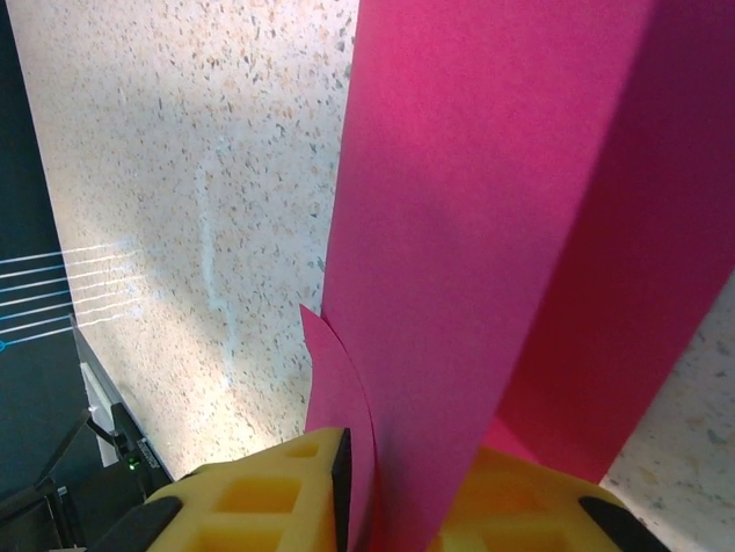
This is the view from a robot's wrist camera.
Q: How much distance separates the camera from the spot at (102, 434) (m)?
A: 0.471
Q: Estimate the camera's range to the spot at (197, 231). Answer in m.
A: 0.218
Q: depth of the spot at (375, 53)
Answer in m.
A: 0.096
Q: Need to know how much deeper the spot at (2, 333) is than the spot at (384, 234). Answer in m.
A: 0.478
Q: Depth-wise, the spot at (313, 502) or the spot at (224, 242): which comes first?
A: spot at (313, 502)
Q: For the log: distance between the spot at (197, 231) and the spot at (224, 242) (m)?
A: 0.028
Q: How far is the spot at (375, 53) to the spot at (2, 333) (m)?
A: 0.678
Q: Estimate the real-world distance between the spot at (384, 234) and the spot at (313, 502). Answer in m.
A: 0.053
